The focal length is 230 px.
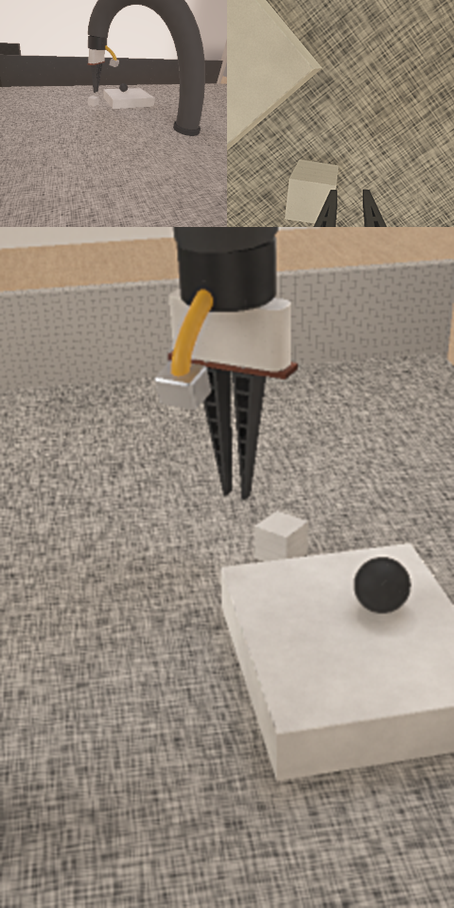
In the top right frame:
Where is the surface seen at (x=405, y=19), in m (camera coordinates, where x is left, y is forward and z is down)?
(-0.050, 0.173, -0.072)

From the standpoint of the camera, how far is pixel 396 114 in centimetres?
18.9

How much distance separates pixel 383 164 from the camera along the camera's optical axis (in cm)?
19.9

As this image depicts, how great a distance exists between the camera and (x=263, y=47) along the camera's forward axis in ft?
0.459

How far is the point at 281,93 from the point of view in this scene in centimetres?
14.5

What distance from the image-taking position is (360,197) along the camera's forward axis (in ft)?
0.677

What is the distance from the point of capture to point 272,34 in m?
0.138

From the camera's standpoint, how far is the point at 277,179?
206 mm

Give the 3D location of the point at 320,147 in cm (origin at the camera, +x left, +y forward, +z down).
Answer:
(1.7, 19.8, 3.0)

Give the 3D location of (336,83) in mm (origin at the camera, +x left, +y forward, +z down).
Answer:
(3, 186, -24)

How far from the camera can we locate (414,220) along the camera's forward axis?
20.9 centimetres

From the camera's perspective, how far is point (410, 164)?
19.7 centimetres
